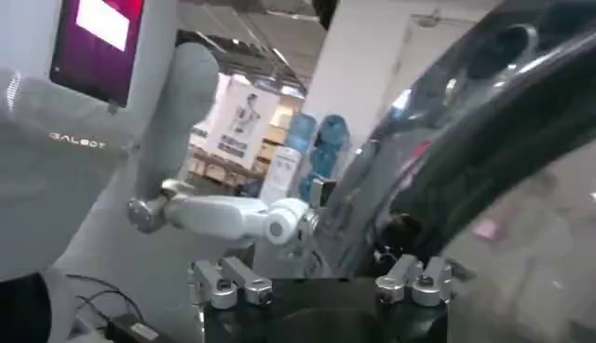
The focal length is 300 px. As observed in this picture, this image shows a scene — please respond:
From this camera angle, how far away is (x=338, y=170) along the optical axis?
3163 mm
